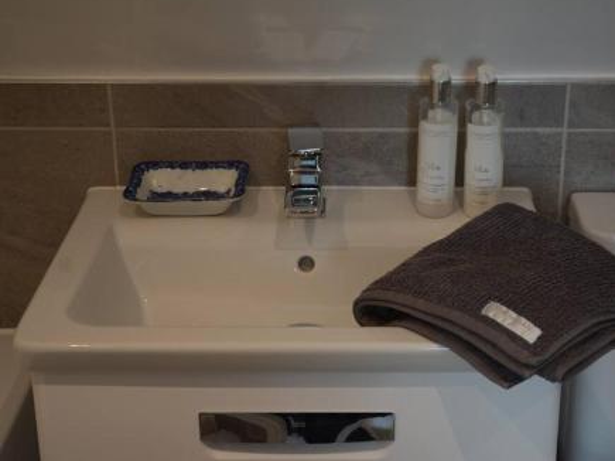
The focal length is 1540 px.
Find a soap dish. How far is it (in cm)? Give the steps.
Position in the image: (187, 187)
Opposite edges: (123, 191), (245, 183)
Size in pixels = √((245 − 123)² + (191 − 183)²) = 122 px
True size ≈ 14.8 cm
Distance from the camera = focal length × true size ÷ size in pixels = 1540 × 14.8 ÷ 122 = 186.8 cm
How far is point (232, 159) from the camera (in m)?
1.90
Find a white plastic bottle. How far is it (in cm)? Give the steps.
Position in the image: (437, 147)
Opposite edges: (433, 217), (441, 64)
Size in pixels = √((441 − 433)² + (217 − 64)²) = 153 px
True size ≈ 17.9 cm
Distance from the camera = focal length × true size ÷ size in pixels = 1540 × 17.9 ÷ 153 = 180.2 cm
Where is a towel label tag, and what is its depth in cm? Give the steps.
Position in the image: (512, 321)
Opposite edges: (484, 306), (539, 335)
Size in pixels = √((539 − 484)² + (335 − 306)²) = 62 px
True size ≈ 6.4 cm
Distance from the camera = focal length × true size ÷ size in pixels = 1540 × 6.4 ÷ 62 = 159.0 cm
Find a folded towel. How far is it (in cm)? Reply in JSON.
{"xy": [518, 297], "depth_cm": 160.0}
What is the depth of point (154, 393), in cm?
162.6
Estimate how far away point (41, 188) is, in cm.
191.1
